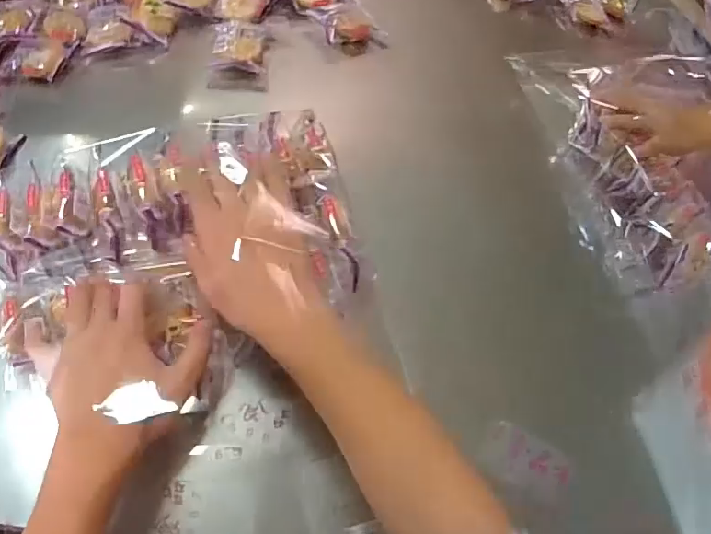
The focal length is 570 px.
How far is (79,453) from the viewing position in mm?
314

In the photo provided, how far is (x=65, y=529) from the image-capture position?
10.87 inches

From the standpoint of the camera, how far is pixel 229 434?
0.454 m

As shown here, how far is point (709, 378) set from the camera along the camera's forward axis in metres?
0.561

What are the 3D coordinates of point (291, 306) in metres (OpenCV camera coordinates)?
(-0.044, 0.027, 0.386)

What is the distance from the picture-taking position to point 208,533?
40.9cm

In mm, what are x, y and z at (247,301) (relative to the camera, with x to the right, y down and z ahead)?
(-76, 24, 392)

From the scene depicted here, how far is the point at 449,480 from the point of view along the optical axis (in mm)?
327

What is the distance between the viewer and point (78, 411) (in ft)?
1.086

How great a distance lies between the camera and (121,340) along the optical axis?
38.4 centimetres

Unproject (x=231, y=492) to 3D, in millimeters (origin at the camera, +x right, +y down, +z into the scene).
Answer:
(-96, 184, 430)

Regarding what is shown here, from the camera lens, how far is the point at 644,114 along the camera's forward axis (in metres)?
0.650
